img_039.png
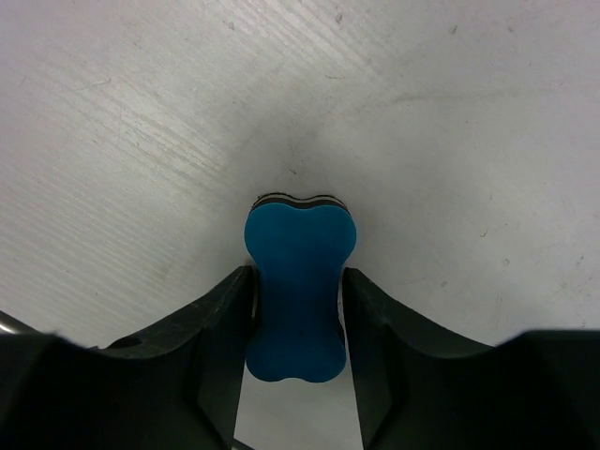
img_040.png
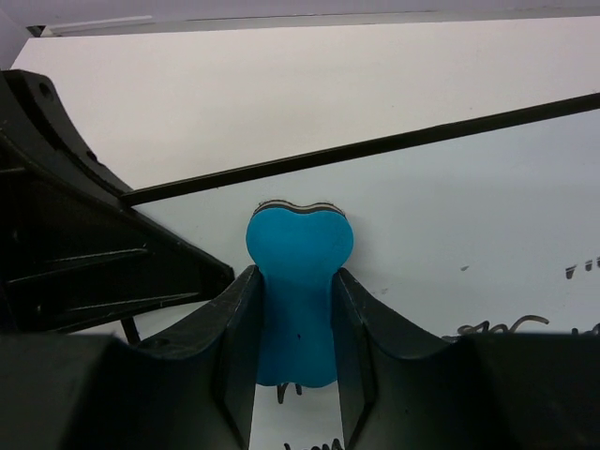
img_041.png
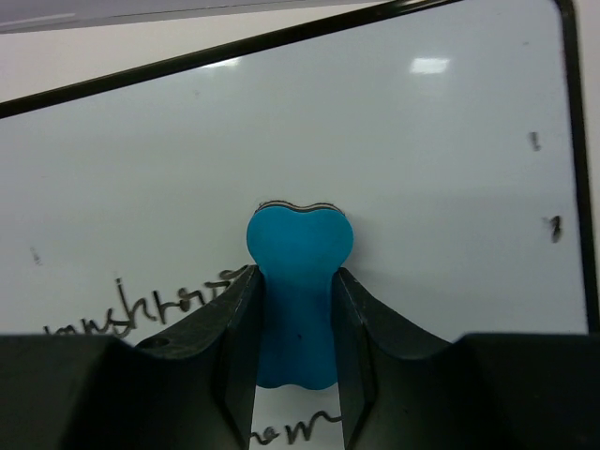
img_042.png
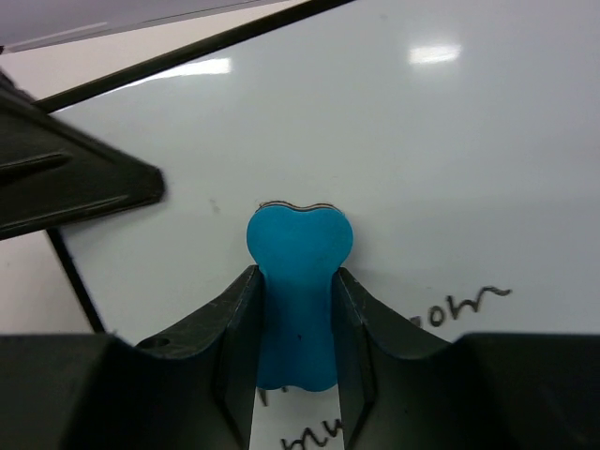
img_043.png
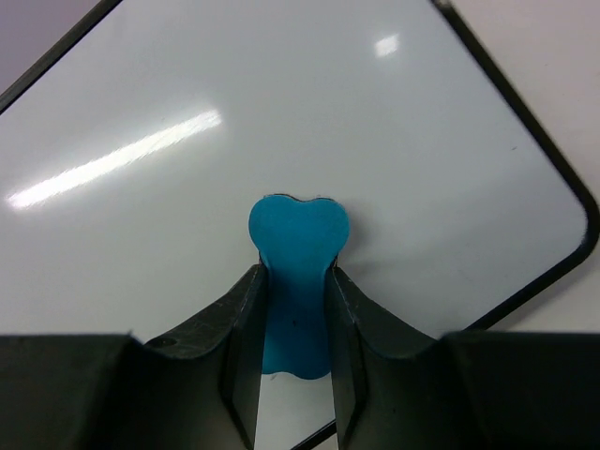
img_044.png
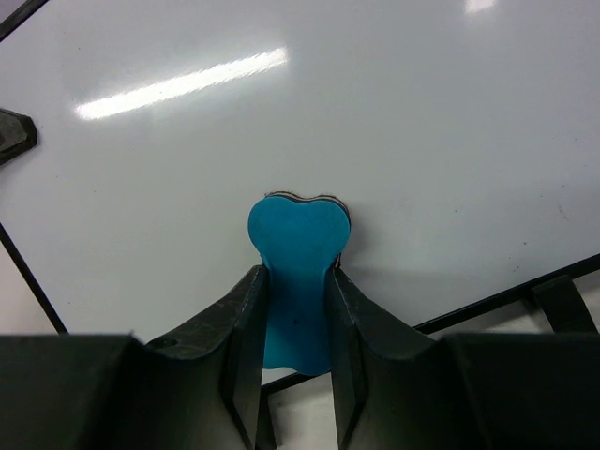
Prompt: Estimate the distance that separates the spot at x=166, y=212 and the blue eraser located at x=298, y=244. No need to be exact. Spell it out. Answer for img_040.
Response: Fifty-nine millimetres.

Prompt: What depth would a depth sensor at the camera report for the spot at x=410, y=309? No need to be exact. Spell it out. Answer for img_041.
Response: One hundred fifty-one millimetres.

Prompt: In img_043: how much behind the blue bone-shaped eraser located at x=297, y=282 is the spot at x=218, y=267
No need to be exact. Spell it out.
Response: Twenty-eight millimetres.

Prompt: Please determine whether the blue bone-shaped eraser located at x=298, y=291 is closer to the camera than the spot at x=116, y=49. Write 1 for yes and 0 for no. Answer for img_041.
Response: 1

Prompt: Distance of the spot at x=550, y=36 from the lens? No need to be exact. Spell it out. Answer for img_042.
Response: One hundred thirty-nine millimetres.

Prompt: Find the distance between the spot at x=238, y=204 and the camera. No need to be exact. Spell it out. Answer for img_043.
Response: One hundred sixty-five millimetres.

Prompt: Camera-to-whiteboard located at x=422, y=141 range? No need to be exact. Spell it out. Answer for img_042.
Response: One hundred forty-seven millimetres.

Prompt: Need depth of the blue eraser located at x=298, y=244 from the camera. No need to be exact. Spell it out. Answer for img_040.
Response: One hundred thirty-two millimetres.

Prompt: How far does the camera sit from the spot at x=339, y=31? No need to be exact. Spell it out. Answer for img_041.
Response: One hundred thirty-five millimetres.

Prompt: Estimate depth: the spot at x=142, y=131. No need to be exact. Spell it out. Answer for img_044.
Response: One hundred seventy-three millimetres.

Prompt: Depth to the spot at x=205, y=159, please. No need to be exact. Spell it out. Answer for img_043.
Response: One hundred sixty-two millimetres.

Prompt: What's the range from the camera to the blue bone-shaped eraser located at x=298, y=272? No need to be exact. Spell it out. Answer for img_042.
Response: One hundred thirty-four millimetres.

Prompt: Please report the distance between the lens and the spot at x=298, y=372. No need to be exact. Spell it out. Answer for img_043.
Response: One hundred forty-six millimetres.

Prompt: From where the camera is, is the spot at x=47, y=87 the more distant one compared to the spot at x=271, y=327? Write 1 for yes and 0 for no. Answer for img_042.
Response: 1

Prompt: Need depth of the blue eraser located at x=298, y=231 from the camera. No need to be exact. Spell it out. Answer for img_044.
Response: One hundred forty millimetres.

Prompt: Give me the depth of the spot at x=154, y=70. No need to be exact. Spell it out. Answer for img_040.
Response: Four hundred twenty-seven millimetres.

